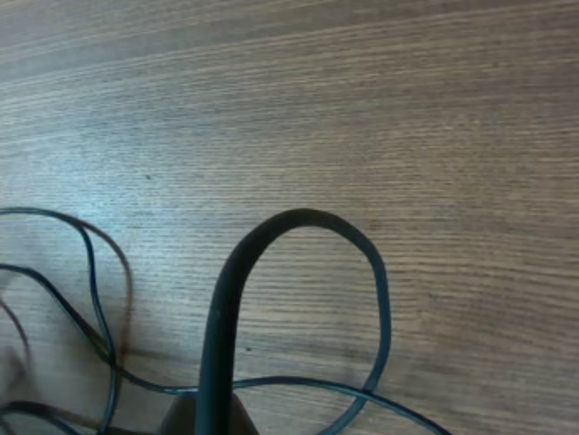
> Distance from pixel (123, 232) to pixel (212, 192)? I need it in m.
about 0.059 m
> Give the 3D distance separating pixel (153, 419) and pixel (192, 289). I need it in m.
about 0.072 m
> Who's farther from the camera here, pixel (569, 224) or pixel (67, 319)?
pixel (67, 319)
